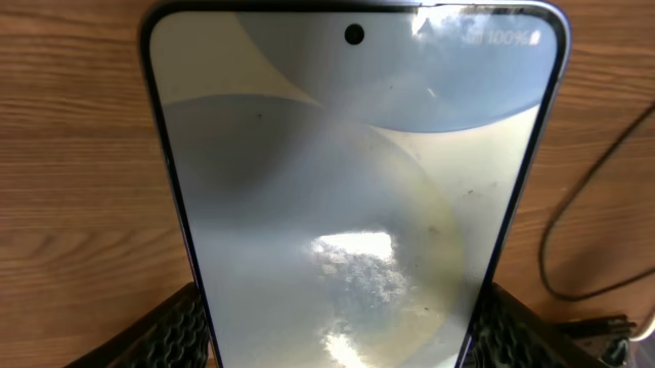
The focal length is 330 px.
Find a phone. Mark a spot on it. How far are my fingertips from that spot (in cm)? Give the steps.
Where the fingertips would meet: pixel (325, 302), depth: about 9.5 cm
Phone: pixel (351, 113), depth: about 6.5 cm
Ahead = object depth - fingertip depth = 6.5 - 9.5 = -3.0 cm
Right of the fingertips: about 0.6 cm
Down from the fingertips: about -4.8 cm
Total distance = sqrt(ahead^2 + right^2 + down^2) = sqrt((-3.0)^2 + 0.6^2 + (-4.8)^2) = 5.7 cm
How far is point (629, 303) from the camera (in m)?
0.487
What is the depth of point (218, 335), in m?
0.094
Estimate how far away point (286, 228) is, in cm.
7.8
